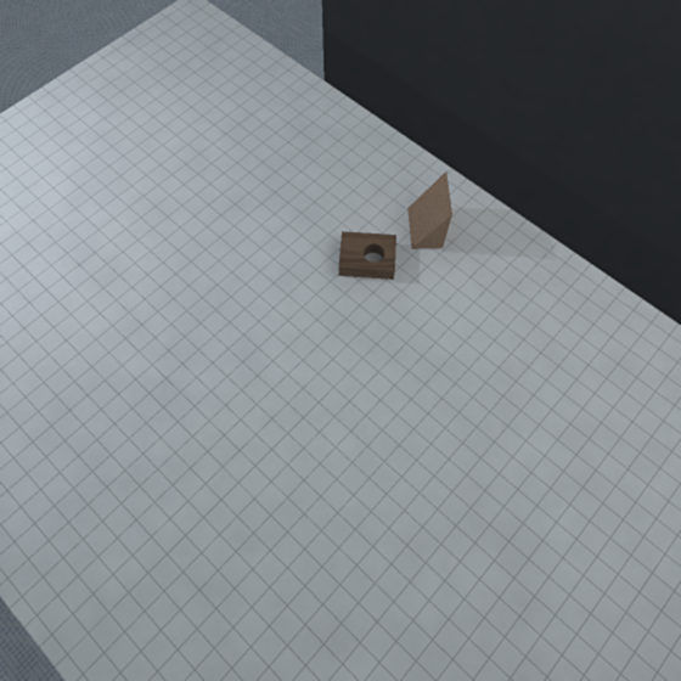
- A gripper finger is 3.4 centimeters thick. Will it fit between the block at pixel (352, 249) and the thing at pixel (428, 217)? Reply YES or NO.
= NO
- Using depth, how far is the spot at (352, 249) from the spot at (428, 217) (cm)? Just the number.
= 10.7
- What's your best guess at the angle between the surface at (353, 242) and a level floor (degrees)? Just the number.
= 0
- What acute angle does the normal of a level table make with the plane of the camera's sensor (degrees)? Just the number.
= 65
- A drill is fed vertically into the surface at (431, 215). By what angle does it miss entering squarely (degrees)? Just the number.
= 61
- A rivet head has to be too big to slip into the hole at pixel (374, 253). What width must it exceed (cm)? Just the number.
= 2.8
